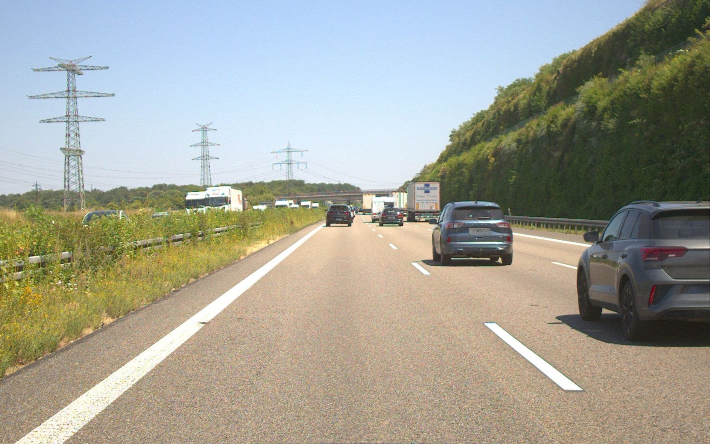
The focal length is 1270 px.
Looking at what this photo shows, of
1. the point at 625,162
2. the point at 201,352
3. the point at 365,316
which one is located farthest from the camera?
the point at 625,162

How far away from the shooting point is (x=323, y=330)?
610 inches

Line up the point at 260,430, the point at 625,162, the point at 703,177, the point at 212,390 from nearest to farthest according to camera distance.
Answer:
the point at 260,430
the point at 212,390
the point at 703,177
the point at 625,162

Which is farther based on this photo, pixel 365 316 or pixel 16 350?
pixel 365 316

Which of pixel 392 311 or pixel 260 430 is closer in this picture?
pixel 260 430

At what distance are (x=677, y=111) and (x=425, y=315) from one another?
5062 cm

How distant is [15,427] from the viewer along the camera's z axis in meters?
8.70

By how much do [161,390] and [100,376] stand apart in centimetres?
106

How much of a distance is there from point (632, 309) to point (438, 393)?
4.68 meters

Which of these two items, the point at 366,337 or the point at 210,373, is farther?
the point at 366,337

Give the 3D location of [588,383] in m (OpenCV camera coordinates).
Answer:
(2.03, 1.42, 10.85)

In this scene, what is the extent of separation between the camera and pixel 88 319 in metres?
15.2

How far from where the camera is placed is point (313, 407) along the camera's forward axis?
9479 millimetres

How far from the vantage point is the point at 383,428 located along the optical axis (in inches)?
344

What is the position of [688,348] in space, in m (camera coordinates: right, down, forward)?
(3.33, 1.29, 12.54)

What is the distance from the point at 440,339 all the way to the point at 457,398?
14.7ft

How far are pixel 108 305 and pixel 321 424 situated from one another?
314 inches

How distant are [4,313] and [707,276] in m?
7.10

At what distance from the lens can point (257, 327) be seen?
15.9 m

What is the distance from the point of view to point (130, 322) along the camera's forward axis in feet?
54.1

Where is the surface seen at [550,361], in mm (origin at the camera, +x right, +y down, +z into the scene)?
(1948, 1406, 12465)

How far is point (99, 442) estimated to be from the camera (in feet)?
26.9

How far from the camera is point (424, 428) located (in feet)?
28.7
